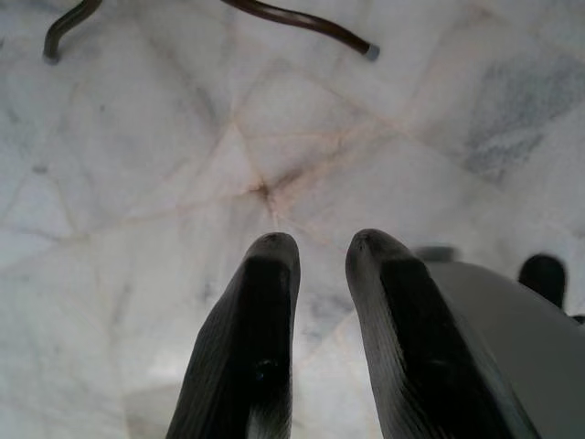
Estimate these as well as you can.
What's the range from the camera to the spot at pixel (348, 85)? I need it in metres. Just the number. 0.676
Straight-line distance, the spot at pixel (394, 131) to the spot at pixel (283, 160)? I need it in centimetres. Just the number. 20.6
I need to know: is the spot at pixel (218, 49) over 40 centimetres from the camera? yes
